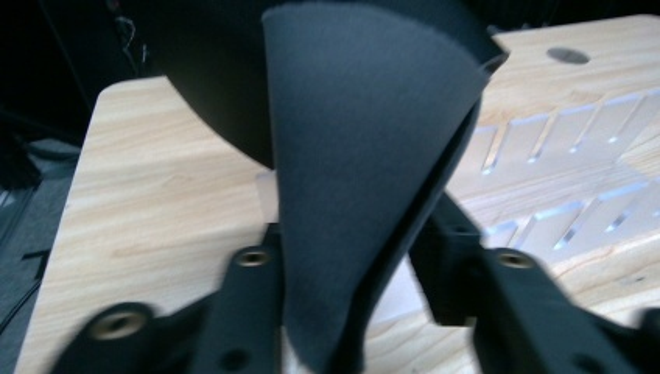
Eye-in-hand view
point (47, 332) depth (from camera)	18.5 cm
